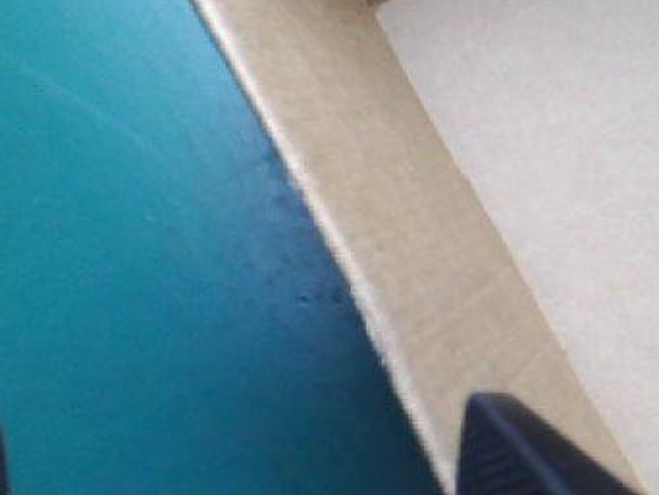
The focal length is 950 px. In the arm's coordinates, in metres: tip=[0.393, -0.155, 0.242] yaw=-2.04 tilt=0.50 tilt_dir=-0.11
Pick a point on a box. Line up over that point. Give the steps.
Box: at (532, 43)
Spot straight below the gripper: (337, 374)
Error right in the image: about 0.061 m
Error up in the image: about 0.095 m
Image right, in the arm's axes = (cos(yaw), sin(yaw)) = (cos(-2.04), sin(-2.04)) = (-0.452, -0.892)
Image up, in the arm's axes = (-sin(yaw), cos(yaw)) = (0.892, -0.452)
Move = error right * image right + error up * image up = 0.061 * (-0.452, -0.892) + 0.095 * (0.892, -0.452) = (0.057, -0.097) m
Goal = tip + move = (0.393, -0.155) + (0.057, -0.097) = (0.450, -0.252) m
Distance to move = sqrt(0.057^2 + (-0.097)^2) = 0.113 m
Lined up already (within 0.02 m)? 0.113 >= 0.02, so no
